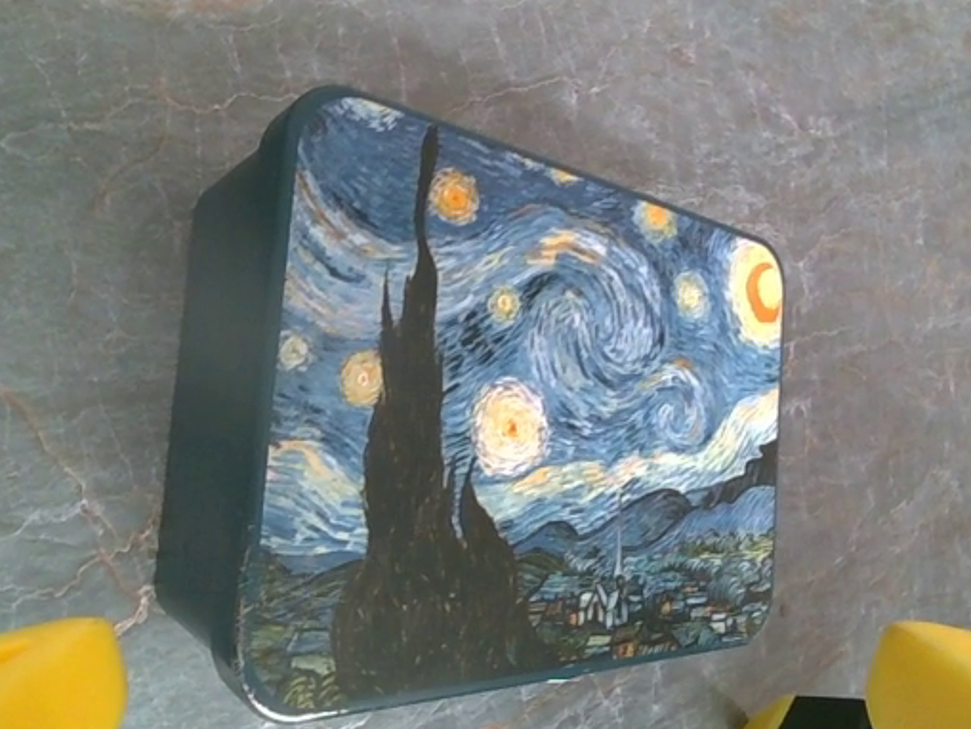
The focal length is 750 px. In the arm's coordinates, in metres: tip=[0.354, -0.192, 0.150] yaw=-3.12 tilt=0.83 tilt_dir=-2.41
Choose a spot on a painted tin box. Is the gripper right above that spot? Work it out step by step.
Painted tin box: pixel (475, 451)
Going straight down, the gripper lands at: (284, 574)
Error right in the picture: about 0.044 m
Error up in the picture: about 0.022 m
Picture right, in the arm's axes = (cos(yaw), sin(yaw)) = (cos(-3.12), sin(-3.12)) = (-1.000, -0.022)
Picture up, in the arm's axes = (-sin(yaw), cos(yaw)) = (0.022, -1.000)
Move = error right * picture right + error up * picture up = 0.044 * (-1.000, -0.022) + 0.022 * (0.022, -1.000) = (-0.044, -0.023) m
New position = tip + move = (0.354, -0.192) + (-0.044, -0.023) = (0.310, -0.215) m
Length of the move = sqrt((-0.044)^2 + (-0.023)^2) = 0.050 m
Lined up (within 0.02 m)? 0.050 >= 0.02, so no
